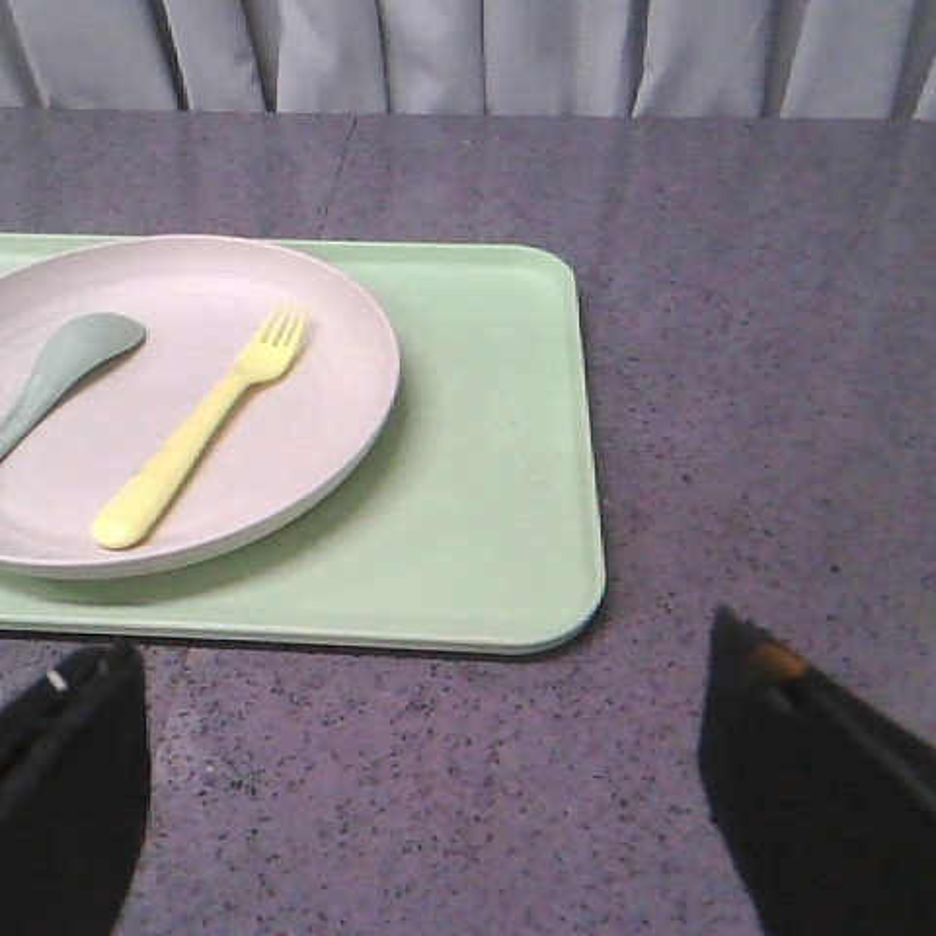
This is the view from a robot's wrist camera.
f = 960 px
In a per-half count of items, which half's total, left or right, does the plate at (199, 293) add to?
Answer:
Left
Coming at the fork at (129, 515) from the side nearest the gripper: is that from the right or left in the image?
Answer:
Right
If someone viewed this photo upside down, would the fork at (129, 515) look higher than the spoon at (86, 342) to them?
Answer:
Yes
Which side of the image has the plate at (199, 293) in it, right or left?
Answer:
Left
